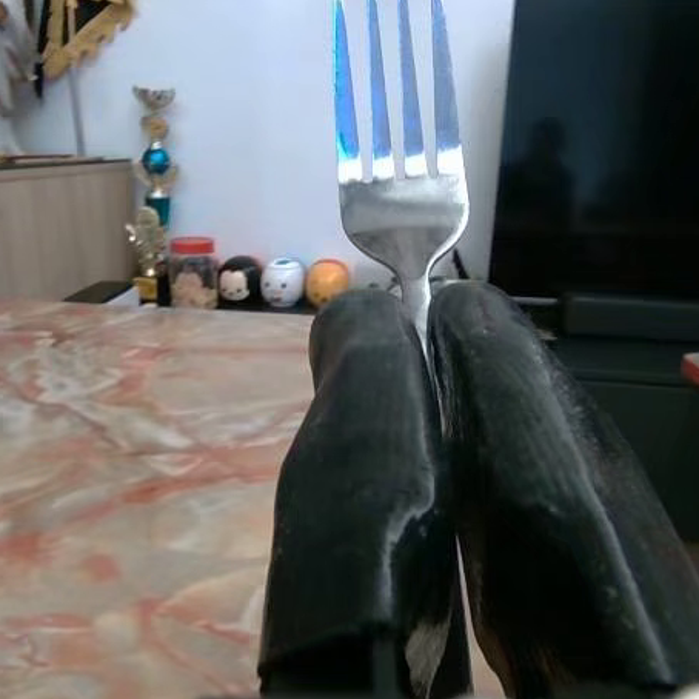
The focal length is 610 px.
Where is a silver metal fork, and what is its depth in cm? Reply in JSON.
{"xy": [407, 219], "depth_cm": 11.4}
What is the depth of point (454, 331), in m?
0.084
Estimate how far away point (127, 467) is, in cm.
43.2
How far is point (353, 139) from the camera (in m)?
0.122
